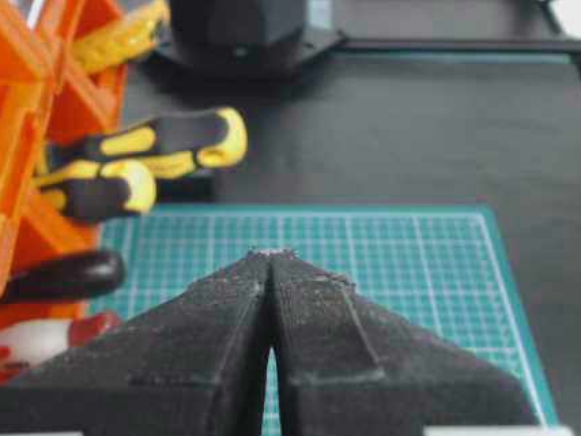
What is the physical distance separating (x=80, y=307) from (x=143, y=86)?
41.1 centimetres

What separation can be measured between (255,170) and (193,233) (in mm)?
84

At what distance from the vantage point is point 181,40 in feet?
2.497

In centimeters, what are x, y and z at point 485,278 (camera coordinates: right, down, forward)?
(13.1, 4.1, 58.4)

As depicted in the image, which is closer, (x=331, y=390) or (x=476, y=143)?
(x=331, y=390)

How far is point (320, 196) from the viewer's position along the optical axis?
2.104ft

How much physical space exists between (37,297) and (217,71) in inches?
16.29

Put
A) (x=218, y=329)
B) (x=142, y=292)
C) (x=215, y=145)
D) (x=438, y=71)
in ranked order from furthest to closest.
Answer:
(x=438, y=71)
(x=142, y=292)
(x=215, y=145)
(x=218, y=329)

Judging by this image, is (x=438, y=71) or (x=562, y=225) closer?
(x=562, y=225)

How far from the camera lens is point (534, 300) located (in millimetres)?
571

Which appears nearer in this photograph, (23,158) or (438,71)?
(23,158)

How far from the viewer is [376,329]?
102 mm

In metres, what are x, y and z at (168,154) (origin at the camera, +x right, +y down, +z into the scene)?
(-0.055, -0.029, 0.391)

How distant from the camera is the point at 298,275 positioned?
14.2cm

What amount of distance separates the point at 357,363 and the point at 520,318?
495 millimetres

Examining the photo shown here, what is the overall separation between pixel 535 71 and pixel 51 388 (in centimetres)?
76.5

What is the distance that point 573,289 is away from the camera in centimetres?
58.0

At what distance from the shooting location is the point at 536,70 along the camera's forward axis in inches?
31.07

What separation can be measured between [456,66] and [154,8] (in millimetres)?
377

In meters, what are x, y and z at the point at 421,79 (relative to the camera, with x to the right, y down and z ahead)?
(0.115, -0.122, 0.768)

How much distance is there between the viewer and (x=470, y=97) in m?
0.750

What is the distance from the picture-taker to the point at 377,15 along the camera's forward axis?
86.3 centimetres

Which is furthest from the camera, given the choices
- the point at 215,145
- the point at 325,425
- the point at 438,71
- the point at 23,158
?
the point at 438,71
